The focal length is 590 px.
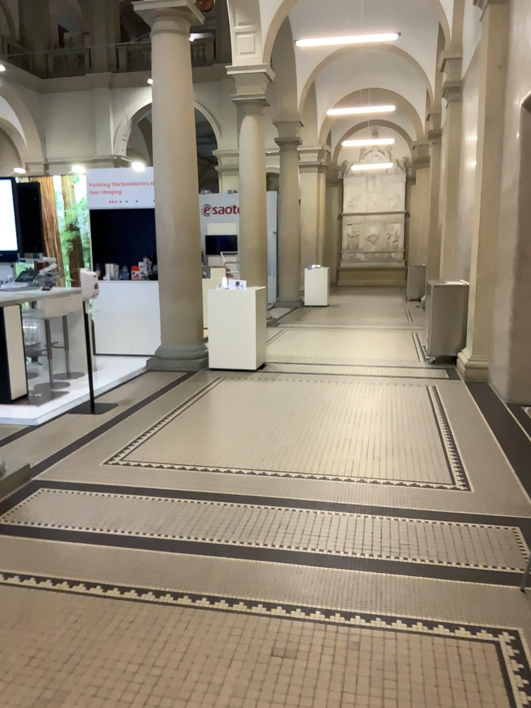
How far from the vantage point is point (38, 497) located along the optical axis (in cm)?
344

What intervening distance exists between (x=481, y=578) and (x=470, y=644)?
20.0 inches

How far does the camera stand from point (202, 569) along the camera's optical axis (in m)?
2.68

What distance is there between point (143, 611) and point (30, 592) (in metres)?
0.52

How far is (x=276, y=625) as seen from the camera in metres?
2.26

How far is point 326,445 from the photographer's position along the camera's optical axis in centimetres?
436

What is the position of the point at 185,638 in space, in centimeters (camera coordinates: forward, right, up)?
(220, -29, -109)

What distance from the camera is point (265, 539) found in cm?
295

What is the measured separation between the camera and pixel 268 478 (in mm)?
3746

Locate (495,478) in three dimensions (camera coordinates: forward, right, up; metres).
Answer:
(3.68, 1.44, -0.82)

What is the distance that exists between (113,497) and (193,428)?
1.37 meters

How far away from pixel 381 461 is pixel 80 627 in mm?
2317

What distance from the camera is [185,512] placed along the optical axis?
10.7ft

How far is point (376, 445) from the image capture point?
4.33 metres

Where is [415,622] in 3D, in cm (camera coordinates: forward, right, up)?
(228, 58, -106)

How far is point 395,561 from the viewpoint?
2.73 m
